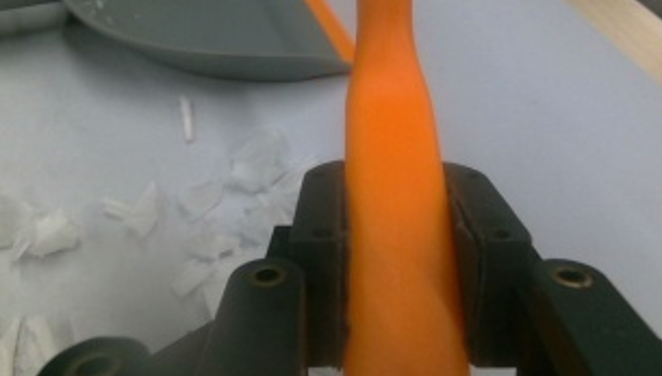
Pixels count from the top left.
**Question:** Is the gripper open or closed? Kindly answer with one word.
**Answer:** Closed

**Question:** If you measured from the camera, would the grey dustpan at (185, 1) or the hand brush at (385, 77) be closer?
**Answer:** the hand brush

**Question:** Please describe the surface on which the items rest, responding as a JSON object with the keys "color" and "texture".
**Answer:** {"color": "white", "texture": "smooth"}

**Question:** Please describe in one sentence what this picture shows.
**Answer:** A dark gripper grasps an orange handle above a pale surface strewn with white scraps, with a grey dustpan that has an orange part in the background.

